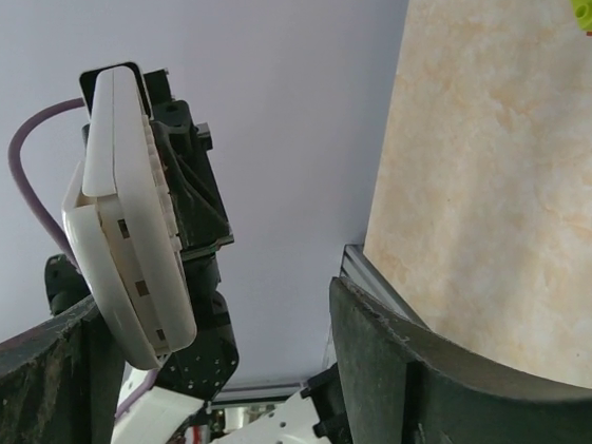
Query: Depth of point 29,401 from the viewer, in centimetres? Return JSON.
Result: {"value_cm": 6.8}
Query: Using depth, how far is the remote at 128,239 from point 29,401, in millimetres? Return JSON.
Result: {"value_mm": 37}
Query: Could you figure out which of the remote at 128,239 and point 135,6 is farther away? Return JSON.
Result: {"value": "point 135,6"}
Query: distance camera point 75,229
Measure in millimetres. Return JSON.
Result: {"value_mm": 87}
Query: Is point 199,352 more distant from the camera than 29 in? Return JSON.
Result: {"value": false}
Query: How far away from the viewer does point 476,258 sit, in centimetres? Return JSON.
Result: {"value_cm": 47.6}
